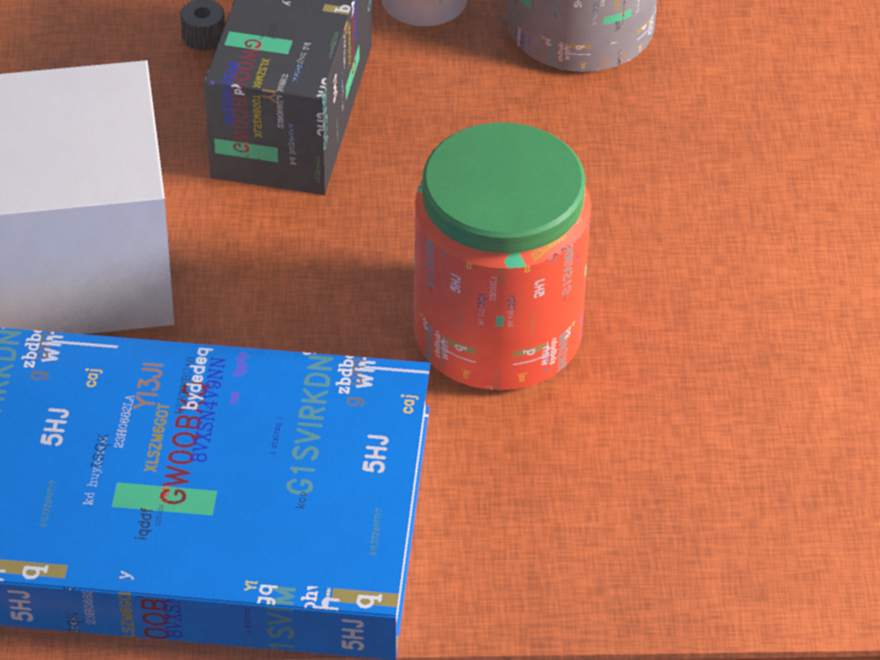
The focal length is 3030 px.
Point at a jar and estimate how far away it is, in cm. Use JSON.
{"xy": [500, 256], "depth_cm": 150.2}
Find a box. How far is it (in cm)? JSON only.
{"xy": [284, 90], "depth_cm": 162.0}
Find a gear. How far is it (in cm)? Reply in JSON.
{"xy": [202, 24], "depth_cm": 173.7}
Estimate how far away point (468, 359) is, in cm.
155.7
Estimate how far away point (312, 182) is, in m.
1.665
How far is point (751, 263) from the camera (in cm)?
164.1
